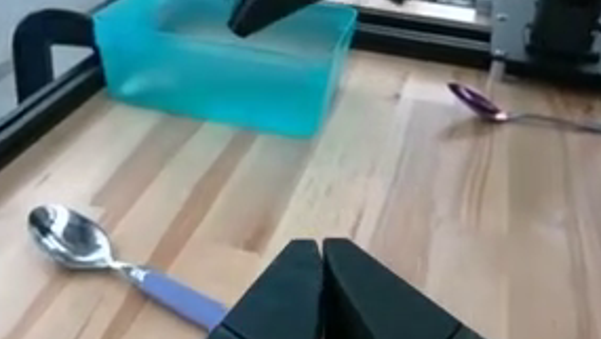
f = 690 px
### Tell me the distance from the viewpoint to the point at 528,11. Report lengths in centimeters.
Around 70.6 cm.

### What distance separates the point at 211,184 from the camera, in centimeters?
Around 44.7 cm.

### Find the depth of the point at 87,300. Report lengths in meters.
Around 0.346 m.

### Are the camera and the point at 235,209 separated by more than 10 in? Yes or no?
Yes.

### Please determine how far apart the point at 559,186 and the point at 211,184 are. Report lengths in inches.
Around 9.4 in.

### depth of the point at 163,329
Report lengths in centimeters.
Around 33.4 cm.

